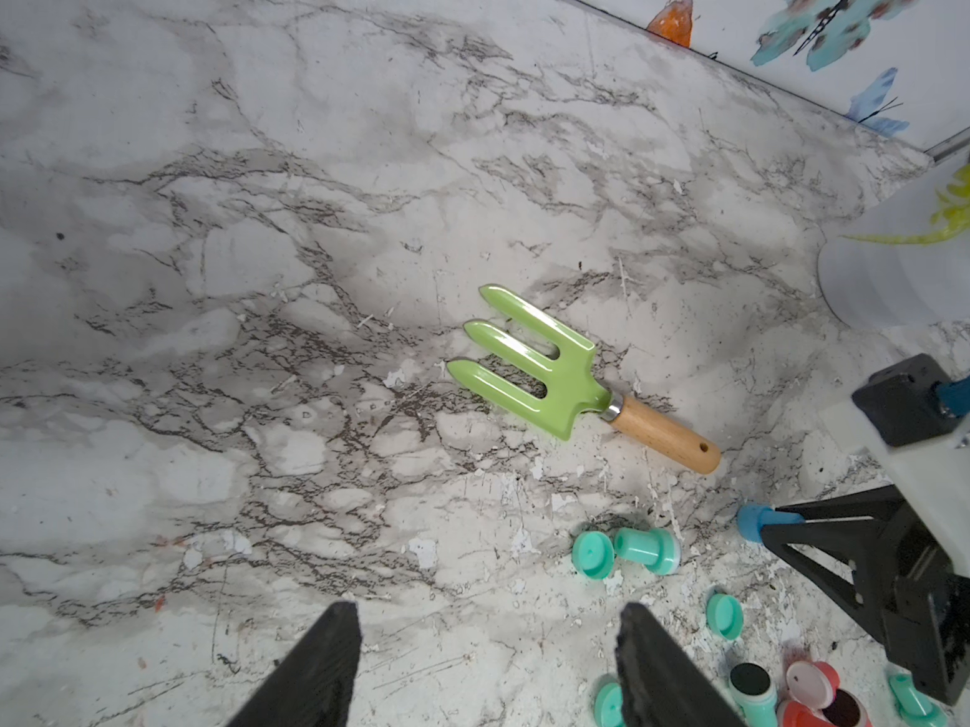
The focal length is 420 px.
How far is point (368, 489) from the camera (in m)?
0.22
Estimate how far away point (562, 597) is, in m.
0.25
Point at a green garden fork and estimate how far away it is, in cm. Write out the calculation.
Location: (574, 393)
Edge pixels: (465, 325), (706, 473)
Span in pixels = √((706 - 465)² + (473 - 325)²) = 283 px
Actual span ≈ 18.8 cm
Depth = focal length × actual span / span in pixels = 420 × 18.8 / 283 = 27.9 cm
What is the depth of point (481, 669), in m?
0.23
